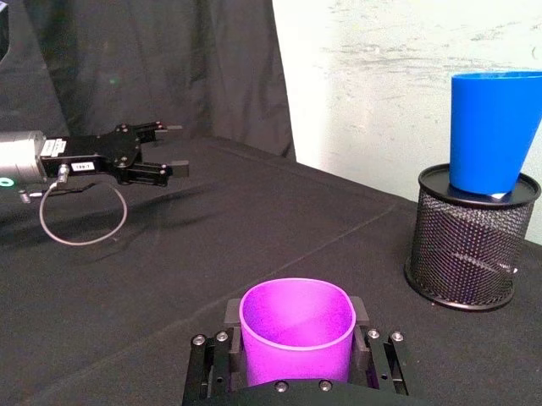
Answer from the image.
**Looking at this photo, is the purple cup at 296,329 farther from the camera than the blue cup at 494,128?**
nope

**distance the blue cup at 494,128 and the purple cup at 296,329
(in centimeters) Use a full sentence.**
The blue cup at 494,128 and the purple cup at 296,329 are 18.6 centimeters apart.

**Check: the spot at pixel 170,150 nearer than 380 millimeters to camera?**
nope

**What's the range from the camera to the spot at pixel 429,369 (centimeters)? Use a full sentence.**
The z-distance from the camera to the spot at pixel 429,369 is 22.4 centimeters.

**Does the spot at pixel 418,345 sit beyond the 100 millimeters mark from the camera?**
yep

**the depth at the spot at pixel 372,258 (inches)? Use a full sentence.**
From the lens, the spot at pixel 372,258 is about 13.6 inches away.

